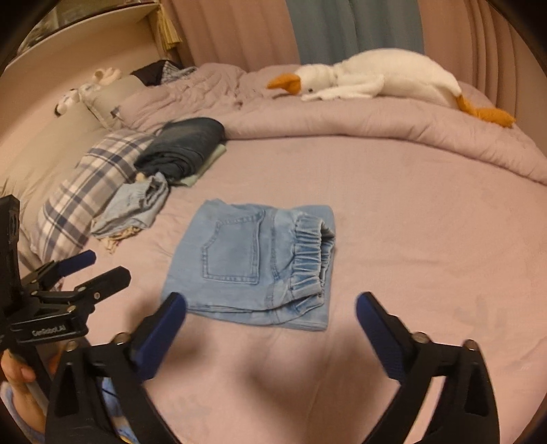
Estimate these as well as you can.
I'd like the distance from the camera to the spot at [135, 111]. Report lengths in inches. 24.3 inches.
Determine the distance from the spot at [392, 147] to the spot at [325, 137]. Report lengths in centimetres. 17.4 centimetres.
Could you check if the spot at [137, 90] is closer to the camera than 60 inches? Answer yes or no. Yes.
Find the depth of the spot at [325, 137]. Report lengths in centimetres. 49.0 centimetres.
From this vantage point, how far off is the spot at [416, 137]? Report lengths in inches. 15.3 inches.
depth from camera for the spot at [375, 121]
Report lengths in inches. 16.4 inches.
